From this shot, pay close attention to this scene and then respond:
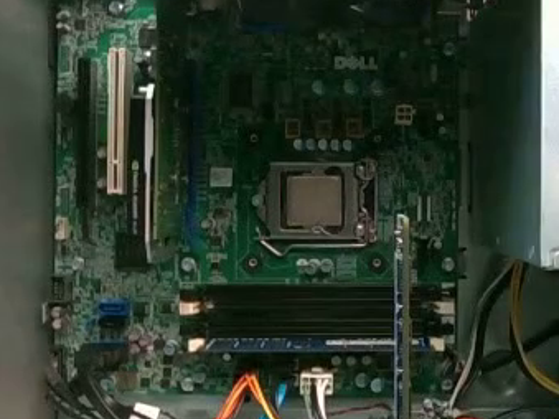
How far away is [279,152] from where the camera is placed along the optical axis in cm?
39.8

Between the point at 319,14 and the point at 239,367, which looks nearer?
the point at 319,14

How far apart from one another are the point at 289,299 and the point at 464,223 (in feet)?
0.382

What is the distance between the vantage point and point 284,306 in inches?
15.51

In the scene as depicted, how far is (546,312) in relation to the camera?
1.297 ft

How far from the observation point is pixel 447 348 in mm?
389

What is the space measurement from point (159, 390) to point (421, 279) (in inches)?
6.72

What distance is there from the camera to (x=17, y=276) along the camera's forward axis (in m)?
0.374

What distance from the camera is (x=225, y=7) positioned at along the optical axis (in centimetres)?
39.8

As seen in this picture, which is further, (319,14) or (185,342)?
(185,342)

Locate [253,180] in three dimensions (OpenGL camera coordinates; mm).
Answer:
(-15, 18, -400)

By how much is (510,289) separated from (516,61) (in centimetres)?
14.3

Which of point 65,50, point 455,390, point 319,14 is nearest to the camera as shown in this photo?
point 319,14

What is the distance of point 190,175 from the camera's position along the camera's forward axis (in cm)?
40.3

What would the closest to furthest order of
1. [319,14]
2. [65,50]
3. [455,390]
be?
[319,14] → [455,390] → [65,50]

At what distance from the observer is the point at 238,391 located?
36.7 centimetres

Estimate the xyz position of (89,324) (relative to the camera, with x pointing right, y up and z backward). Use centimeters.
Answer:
(-11.2, -6.8, -40.8)

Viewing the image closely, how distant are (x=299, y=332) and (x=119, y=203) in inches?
5.20

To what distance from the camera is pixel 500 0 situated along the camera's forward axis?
31.2 centimetres

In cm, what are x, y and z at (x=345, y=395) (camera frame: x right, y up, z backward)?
(4.0, -11.1, -39.4)

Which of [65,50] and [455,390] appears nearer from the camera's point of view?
[455,390]

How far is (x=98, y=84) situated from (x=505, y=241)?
10.05 inches

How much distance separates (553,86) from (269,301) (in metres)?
0.214
